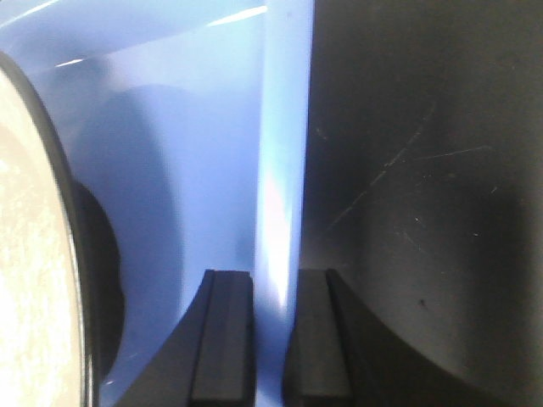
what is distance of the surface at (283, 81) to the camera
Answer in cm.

9.7 cm

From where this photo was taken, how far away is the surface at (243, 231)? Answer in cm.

16.5 cm

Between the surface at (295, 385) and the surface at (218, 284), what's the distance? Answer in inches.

1.2 in

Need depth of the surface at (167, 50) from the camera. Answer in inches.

7.1 in

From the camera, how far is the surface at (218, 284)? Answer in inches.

3.9 in

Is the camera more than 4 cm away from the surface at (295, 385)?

yes

